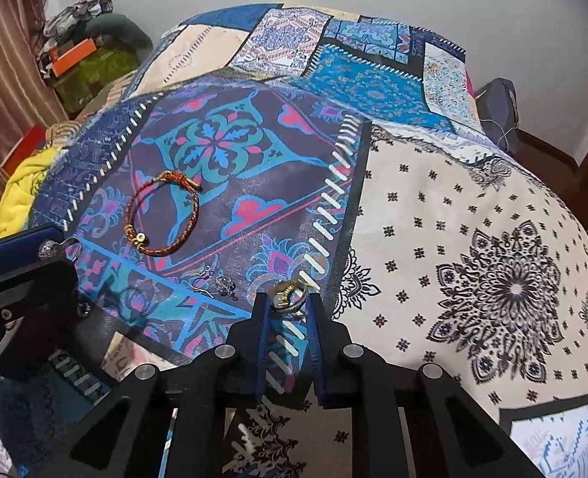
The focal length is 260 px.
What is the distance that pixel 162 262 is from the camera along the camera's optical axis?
146 mm

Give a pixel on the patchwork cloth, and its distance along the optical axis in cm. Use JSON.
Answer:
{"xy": [438, 212], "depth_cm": 14.7}

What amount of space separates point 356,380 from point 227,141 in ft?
0.548

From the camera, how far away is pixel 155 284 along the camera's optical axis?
0.137m

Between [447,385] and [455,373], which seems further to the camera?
[455,373]

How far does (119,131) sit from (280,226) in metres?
0.200

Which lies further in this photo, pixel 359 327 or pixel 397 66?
pixel 397 66

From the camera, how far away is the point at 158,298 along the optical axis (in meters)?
0.133

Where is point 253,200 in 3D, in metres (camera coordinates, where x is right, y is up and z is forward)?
(-0.025, 0.023, 0.156)

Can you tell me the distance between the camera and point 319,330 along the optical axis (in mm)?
91

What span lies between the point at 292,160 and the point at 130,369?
16.2 centimetres

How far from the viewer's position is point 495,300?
0.103 metres

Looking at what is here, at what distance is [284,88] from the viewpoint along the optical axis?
22.6 centimetres

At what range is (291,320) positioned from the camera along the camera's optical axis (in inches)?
5.10

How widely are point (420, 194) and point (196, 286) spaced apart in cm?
14.9

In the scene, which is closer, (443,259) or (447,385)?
(447,385)

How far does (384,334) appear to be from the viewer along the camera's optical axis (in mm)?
125

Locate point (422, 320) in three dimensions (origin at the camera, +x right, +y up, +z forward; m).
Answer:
(0.071, -0.044, 0.125)
